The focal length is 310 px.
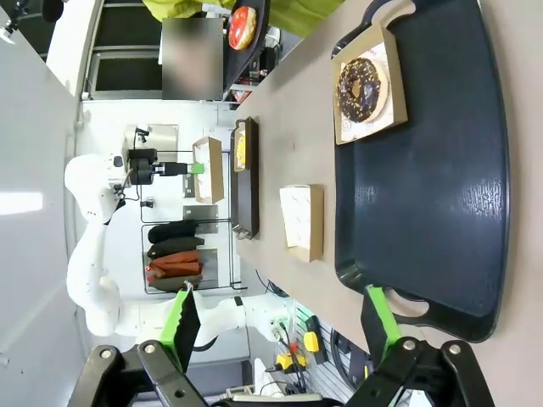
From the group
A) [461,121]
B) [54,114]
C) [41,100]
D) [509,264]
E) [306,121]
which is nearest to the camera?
[509,264]

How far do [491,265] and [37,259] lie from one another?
3306 millimetres

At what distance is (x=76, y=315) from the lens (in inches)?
127.20

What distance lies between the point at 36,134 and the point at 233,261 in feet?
10.127

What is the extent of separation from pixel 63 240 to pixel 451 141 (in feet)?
12.781

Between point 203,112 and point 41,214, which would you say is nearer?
point 41,214

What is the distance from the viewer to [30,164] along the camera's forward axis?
7.310 ft

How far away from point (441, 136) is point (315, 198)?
29.4cm

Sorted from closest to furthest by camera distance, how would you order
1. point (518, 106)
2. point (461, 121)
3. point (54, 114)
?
point (518, 106), point (461, 121), point (54, 114)

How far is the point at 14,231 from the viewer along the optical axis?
1.938 meters

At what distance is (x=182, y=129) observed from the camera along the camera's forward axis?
398.4cm

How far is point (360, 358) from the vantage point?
66.9cm

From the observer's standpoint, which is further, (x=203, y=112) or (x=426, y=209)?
(x=203, y=112)

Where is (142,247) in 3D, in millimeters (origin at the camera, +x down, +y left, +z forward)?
(485, 1747, 3859)

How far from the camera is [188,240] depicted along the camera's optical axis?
393.4cm

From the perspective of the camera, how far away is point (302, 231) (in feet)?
2.068

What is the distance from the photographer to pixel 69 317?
9.754ft

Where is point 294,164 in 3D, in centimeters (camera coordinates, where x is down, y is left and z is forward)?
(-10.5, -5.0, 68.2)

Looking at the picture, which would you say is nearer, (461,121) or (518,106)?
(518,106)

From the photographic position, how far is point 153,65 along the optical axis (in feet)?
12.329

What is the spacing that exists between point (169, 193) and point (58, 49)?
2578 mm

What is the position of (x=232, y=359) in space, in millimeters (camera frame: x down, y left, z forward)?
(2289, 611, 4358)

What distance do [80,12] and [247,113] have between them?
3942 mm
